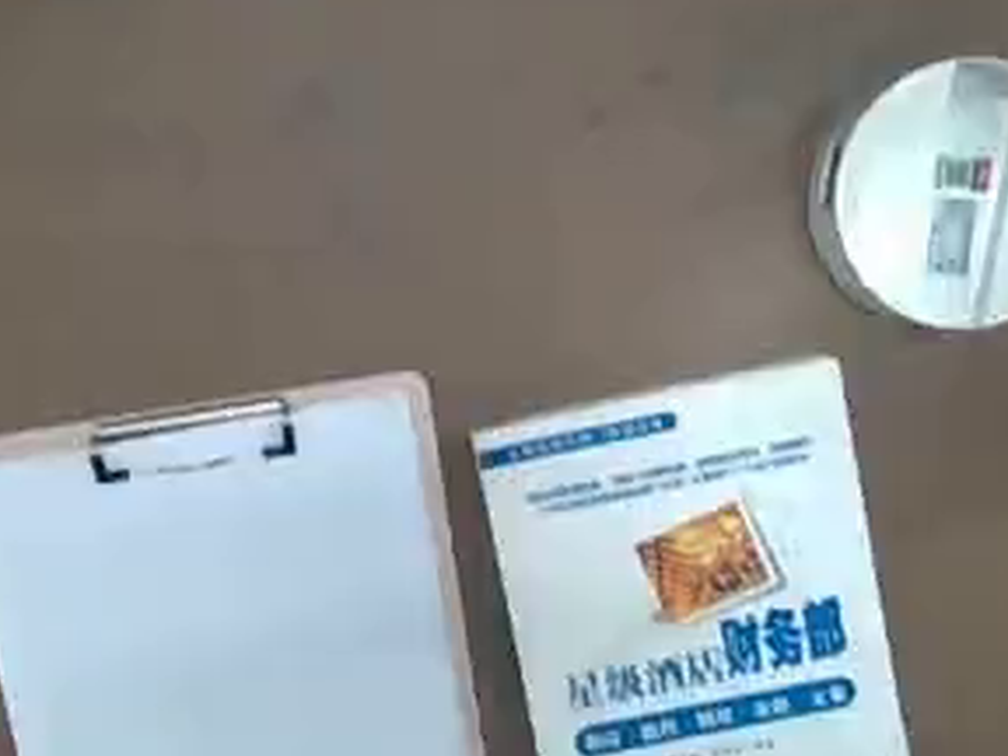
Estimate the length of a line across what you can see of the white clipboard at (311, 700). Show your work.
Actual size ≈ 22.1 cm
Edge pixels: (18, 746), (471, 676)
Size in the image = √((471 - 18)² + (746 - 676)²) = 458 px
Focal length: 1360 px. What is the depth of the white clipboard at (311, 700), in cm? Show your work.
Distance from the camera = focal length · actual size / size in the image = 1360 · 22.1 / 458 = 65.6 cm
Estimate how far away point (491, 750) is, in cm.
65.4
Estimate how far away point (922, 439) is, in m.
0.631
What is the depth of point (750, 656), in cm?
63.1
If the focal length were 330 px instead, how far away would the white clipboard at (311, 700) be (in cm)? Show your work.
Distance from the camera = focal length · actual size / size in the image = 330 · 22.1 / 458 = 15.9 cm
